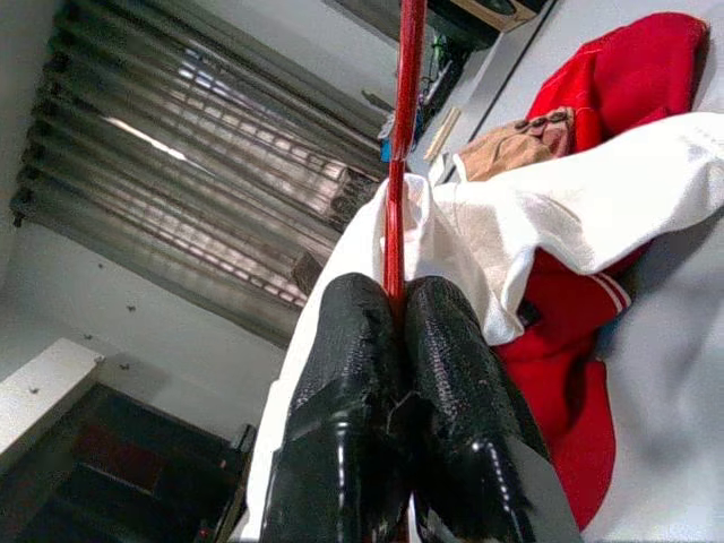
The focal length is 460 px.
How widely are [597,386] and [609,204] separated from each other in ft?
0.294

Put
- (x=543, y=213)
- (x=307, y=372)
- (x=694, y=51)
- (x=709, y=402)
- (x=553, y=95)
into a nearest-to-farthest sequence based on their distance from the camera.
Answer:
(x=307, y=372) → (x=709, y=402) → (x=543, y=213) → (x=694, y=51) → (x=553, y=95)

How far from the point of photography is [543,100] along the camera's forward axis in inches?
14.99

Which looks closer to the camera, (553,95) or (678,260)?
(678,260)

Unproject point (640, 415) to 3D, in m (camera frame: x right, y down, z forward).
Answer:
(0.120, 0.062, 0.194)

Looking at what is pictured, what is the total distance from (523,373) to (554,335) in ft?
0.083

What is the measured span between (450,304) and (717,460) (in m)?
0.143

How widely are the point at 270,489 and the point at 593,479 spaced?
0.624ft

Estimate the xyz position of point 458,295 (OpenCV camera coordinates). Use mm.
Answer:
(19, 5, 86)

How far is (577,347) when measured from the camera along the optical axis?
0.236 metres

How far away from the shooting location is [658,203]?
18.9 centimetres

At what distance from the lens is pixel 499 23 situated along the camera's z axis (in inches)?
32.93

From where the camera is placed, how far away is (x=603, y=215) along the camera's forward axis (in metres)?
0.203

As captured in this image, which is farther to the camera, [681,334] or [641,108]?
[641,108]

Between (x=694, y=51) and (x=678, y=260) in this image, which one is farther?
(x=694, y=51)

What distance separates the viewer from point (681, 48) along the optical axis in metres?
0.273

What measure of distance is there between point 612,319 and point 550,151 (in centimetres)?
11.8

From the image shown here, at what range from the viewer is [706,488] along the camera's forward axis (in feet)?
0.509

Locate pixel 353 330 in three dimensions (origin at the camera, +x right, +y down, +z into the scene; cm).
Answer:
(-0.1, 1.0, 7.1)

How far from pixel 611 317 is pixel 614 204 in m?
0.064

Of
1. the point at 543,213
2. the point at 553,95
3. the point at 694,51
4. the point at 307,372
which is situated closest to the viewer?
the point at 307,372

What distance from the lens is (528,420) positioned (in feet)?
0.202

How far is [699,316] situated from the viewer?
192 millimetres
